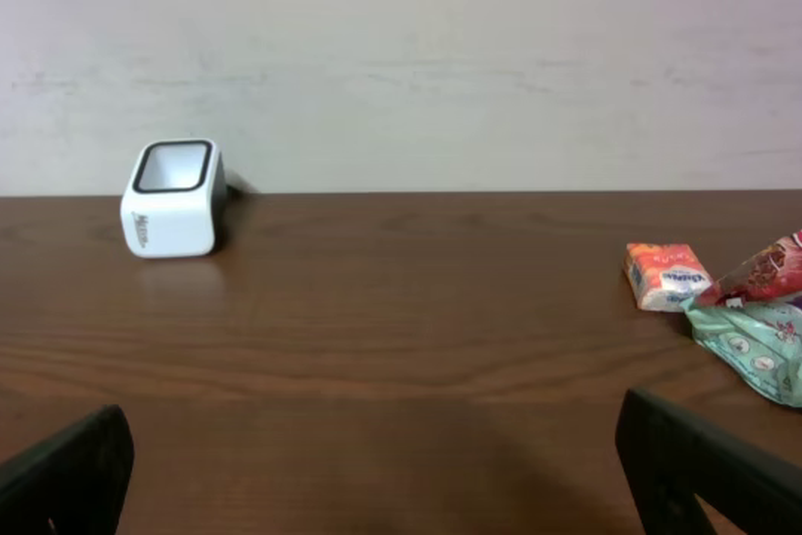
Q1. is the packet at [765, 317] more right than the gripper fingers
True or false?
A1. true

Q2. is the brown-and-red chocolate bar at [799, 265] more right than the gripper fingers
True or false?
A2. true

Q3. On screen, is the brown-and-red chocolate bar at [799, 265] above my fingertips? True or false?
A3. True.

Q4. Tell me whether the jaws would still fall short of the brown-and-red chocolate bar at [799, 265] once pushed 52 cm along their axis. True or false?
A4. false

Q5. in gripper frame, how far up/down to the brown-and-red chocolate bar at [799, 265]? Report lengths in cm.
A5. The up/down offset of the brown-and-red chocolate bar at [799, 265] from the tool axis, in the end effector's frame, is 5.9 cm down.

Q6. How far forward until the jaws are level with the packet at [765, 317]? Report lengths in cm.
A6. In the gripper's forward direction, the gap from the tips to the packet at [765, 317] measures 21.0 cm.

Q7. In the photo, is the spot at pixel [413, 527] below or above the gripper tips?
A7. The spot at pixel [413, 527] appears below the gripper tips in the photo.

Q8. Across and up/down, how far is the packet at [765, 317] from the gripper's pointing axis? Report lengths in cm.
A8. To center the packet at [765, 317] on the tool axis, the gripper moves 27.1 cm right and 9.5 cm down.

